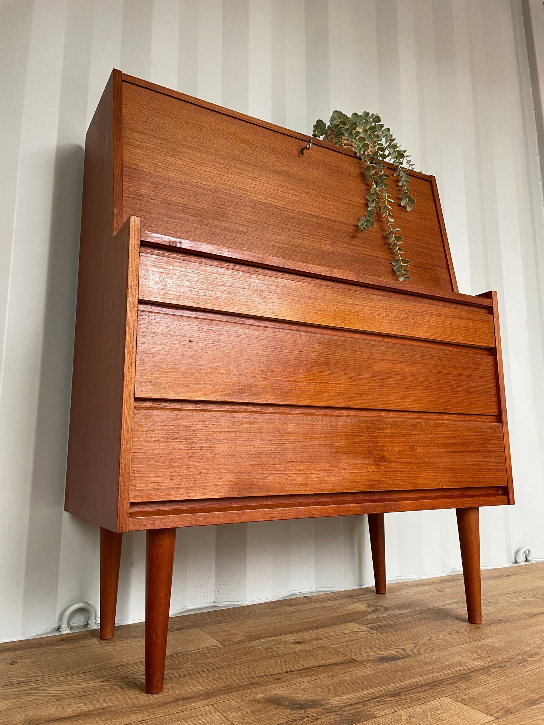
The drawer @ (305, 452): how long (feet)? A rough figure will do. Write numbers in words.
Two feet
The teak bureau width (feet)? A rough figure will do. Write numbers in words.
Three feet
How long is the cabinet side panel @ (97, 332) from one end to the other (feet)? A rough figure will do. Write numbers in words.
Three feet
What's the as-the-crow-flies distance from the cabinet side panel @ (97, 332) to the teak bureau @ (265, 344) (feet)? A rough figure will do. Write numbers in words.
One foot
